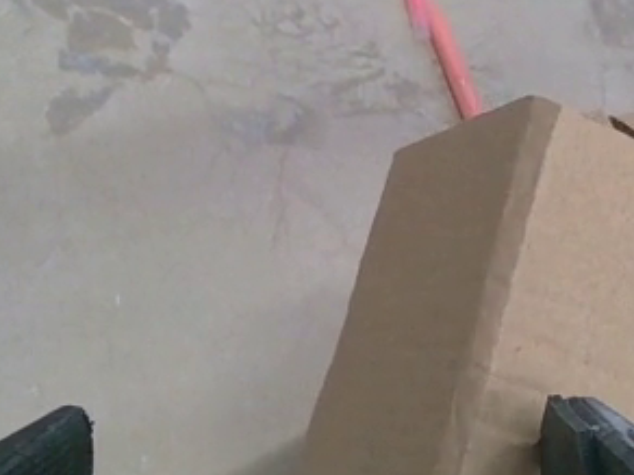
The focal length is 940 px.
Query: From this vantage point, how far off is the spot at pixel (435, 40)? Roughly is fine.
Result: 0.50 metres
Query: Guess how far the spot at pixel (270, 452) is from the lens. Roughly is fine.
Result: 0.35 metres
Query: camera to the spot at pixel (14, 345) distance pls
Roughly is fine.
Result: 0.31 metres
